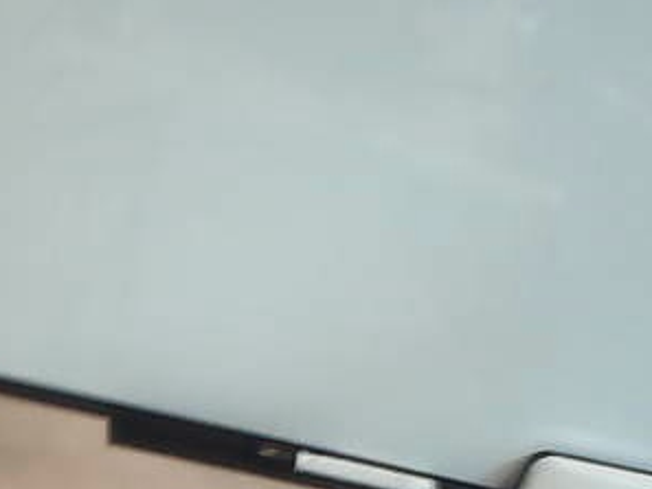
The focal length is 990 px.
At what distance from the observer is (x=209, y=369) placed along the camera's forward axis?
67.4cm

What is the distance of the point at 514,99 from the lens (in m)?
0.625

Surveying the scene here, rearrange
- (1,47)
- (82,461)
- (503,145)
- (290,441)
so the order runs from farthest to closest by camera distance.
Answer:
(82,461) > (290,441) > (503,145) > (1,47)

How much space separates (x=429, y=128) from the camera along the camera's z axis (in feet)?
2.049

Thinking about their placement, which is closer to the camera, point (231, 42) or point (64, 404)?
point (231, 42)

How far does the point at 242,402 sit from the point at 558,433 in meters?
0.234

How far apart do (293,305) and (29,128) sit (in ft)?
0.673

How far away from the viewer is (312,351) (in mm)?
680

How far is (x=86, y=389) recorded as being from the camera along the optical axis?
0.666m

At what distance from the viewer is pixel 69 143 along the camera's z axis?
592 millimetres

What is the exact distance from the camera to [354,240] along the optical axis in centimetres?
64.9

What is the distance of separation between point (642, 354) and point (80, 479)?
1.167 metres

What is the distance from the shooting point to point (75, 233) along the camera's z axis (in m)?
0.617

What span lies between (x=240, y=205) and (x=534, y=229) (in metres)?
0.192

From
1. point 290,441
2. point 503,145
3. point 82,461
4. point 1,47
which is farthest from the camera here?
point 82,461

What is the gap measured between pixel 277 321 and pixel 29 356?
0.168 metres

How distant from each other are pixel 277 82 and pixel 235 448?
0.849 feet

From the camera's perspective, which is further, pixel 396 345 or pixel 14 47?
pixel 396 345

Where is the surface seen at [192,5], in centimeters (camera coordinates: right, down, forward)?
(-7.6, -13.5, 57.1)

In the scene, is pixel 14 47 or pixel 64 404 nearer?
pixel 14 47

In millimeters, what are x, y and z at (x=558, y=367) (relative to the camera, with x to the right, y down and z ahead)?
(162, 87, 715)

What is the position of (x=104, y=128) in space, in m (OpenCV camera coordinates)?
(-0.132, -0.070, 0.592)

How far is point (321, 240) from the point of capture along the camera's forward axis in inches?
25.41
